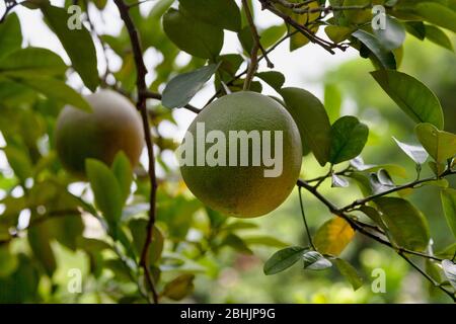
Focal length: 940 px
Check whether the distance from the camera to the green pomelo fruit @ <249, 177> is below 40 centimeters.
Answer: No.
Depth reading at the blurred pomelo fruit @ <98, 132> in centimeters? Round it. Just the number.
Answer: 125
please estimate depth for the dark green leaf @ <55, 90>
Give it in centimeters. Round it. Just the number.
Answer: 119
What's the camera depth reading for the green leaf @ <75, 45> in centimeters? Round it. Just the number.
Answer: 100
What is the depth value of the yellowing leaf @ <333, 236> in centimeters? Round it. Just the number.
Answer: 109
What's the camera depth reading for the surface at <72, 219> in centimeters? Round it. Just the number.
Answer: 139
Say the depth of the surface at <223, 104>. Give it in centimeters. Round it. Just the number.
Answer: 90
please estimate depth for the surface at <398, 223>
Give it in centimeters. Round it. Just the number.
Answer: 101
